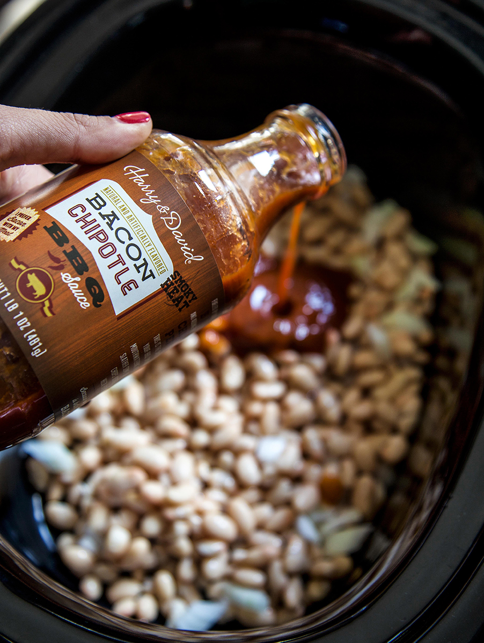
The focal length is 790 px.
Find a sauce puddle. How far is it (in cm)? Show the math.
Pixel: (287, 304)
Edges: (233, 345), (339, 270)
Size in pixels = √((339 − 233)² + (345 − 270)²) = 130 px
Physical size ≈ 6.9 cm
Distance = focal length × physical size ÷ size in pixels = 790 × 6.9 ÷ 130 = 41.9 cm
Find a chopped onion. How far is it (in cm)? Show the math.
Pixel: (199, 616)
Edges: (167, 626), (227, 605)
Size in pixels = √((227 − 167)² + (626 − 605)²) = 64 px
Physical size ≈ 2.6 cm
Distance = focal length × physical size ÷ size in pixels = 790 × 2.6 ÷ 64 = 32.1 cm
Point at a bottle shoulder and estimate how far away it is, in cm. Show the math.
Pixel: (210, 206)
Edges: (158, 129), (249, 282)
Size in pixels = √((249 − 158)² + (282 − 129)²) = 178 px
Physical size ≈ 6.5 cm
Distance = focal length × physical size ÷ size in pixels = 790 × 6.5 ÷ 178 = 28.8 cm
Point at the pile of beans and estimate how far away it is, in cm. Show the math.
Pixel: (251, 446)
Edges: (94, 600), (432, 244)
Size in pixels = √((432 − 94)² + (600 − 244)²) = 491 px
Physical size ≈ 22.9 cm
Distance = focal length × physical size ÷ size in pixels = 790 × 22.9 ÷ 491 = 36.8 cm
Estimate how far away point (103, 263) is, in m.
0.27
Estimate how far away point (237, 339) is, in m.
0.41
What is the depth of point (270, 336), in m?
0.41
